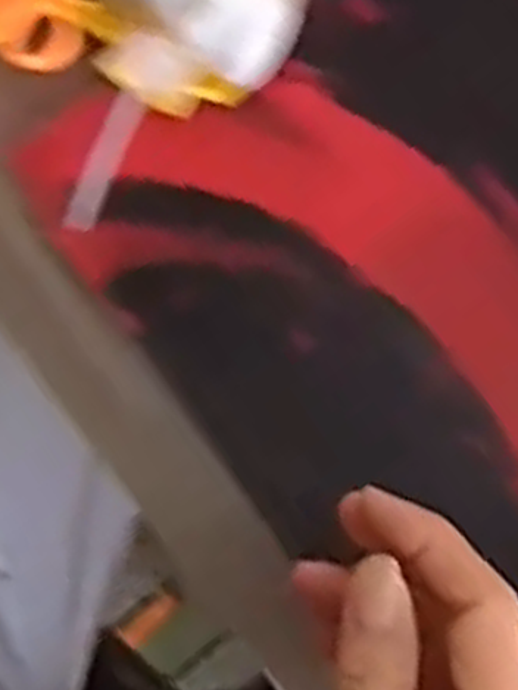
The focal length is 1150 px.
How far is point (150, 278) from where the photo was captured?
15.95 inches

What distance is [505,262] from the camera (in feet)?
1.358

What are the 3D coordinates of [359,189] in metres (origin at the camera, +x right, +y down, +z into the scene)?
(0.036, -0.056, 0.409)

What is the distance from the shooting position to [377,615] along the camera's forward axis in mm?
307

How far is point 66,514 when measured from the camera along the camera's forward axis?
1.746 feet

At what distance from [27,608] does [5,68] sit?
24.0 centimetres

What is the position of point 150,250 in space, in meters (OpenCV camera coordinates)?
(-0.038, -0.033, 0.402)

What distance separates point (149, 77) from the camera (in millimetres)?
391

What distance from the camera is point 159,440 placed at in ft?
1.376

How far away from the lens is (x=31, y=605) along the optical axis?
1.721ft

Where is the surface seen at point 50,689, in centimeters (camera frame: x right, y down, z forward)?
(-8.9, 14.5, 52.8)

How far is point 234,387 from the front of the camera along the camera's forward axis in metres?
0.402

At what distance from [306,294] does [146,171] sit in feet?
0.237

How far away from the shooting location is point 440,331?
409 millimetres

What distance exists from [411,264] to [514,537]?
0.099m
